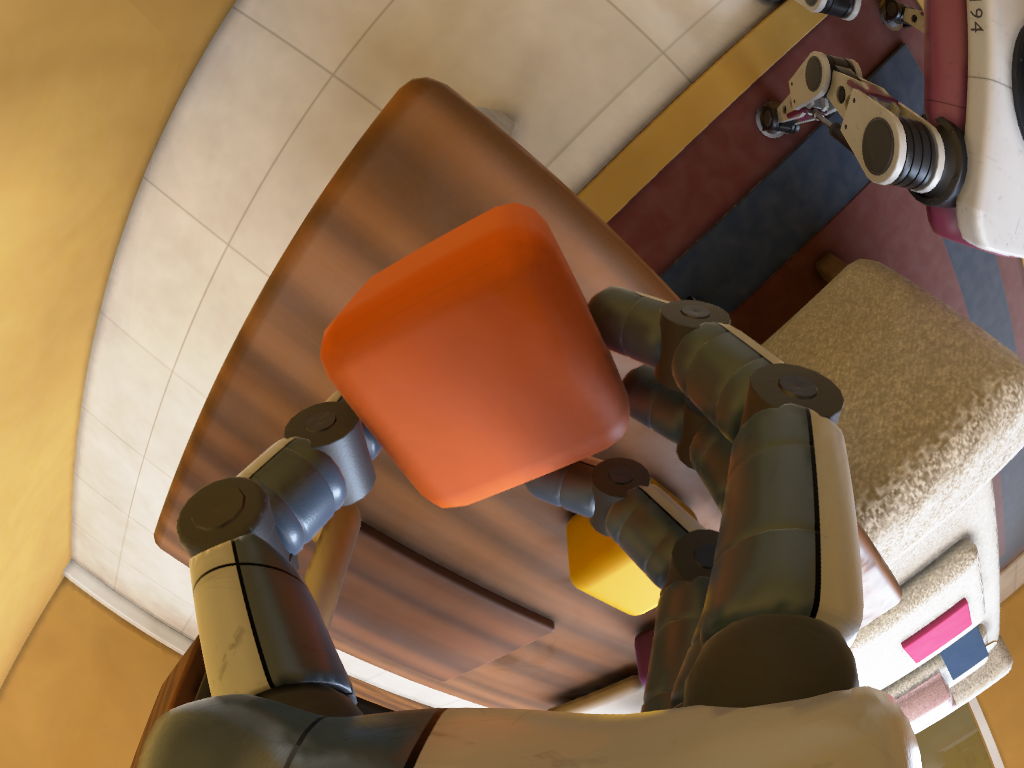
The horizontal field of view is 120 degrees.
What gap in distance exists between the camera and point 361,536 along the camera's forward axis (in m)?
0.27

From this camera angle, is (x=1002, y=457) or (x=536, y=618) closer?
(x=536, y=618)

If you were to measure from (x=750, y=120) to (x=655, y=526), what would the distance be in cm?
97.7

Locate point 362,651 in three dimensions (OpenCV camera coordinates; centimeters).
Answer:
(-13.1, 23.4, 37.0)

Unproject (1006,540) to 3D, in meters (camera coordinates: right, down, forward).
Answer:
(2.685, 0.850, 1.571)

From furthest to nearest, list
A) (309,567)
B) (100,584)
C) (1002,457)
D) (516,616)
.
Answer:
(100,584) → (1002,457) → (516,616) → (309,567)

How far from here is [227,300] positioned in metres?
1.03

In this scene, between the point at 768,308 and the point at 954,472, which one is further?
the point at 768,308

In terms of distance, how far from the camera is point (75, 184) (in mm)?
622

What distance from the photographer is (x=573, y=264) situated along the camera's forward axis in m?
0.19

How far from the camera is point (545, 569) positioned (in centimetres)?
29.6

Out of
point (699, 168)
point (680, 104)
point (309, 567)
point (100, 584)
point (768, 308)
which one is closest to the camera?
point (309, 567)

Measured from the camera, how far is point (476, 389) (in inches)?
4.07

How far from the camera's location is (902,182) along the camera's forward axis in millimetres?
415

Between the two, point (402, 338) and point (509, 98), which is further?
point (509, 98)

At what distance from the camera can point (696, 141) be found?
0.82 m

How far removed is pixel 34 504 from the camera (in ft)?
3.60

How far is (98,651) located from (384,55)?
293.9 cm

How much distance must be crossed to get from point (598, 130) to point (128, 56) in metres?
0.89

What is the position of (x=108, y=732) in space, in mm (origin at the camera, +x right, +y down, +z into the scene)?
(-2014, 1740, 1383)

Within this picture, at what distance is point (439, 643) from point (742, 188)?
37.46 inches

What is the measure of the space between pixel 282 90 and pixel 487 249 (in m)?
1.00

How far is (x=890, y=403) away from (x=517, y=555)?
579 mm
